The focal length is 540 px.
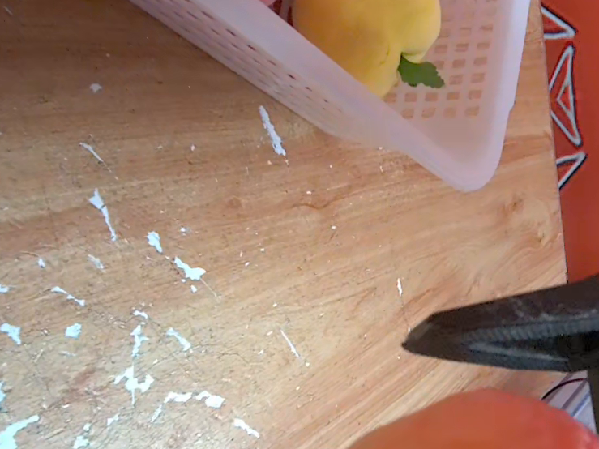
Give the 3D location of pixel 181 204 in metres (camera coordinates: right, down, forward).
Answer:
(-0.053, -0.007, 0.299)

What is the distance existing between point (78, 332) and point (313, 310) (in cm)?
12.9

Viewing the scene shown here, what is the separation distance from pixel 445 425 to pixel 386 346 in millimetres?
316

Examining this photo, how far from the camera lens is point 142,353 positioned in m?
0.28

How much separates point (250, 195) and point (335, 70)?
116mm

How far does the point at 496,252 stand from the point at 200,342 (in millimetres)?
300

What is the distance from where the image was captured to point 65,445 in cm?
25.9

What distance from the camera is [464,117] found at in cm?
30.8

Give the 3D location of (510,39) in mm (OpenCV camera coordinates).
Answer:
(125, -103, 316)

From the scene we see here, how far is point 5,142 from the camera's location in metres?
0.26

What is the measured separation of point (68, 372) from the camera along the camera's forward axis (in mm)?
263

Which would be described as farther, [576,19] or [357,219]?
[576,19]

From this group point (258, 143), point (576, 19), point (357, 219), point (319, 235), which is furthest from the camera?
point (576, 19)

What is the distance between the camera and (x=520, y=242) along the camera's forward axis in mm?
519

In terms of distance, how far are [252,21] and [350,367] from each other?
22.6 centimetres

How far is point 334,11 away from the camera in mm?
289

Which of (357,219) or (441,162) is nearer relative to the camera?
(441,162)

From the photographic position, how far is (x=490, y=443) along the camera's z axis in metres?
0.07

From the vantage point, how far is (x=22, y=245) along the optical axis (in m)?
0.26

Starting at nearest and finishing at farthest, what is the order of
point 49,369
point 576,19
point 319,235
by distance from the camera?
point 49,369
point 319,235
point 576,19

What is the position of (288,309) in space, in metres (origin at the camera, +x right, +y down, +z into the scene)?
(-0.003, 0.048, 0.336)

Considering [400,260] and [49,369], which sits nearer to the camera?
[49,369]

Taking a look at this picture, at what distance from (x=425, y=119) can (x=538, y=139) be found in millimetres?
296
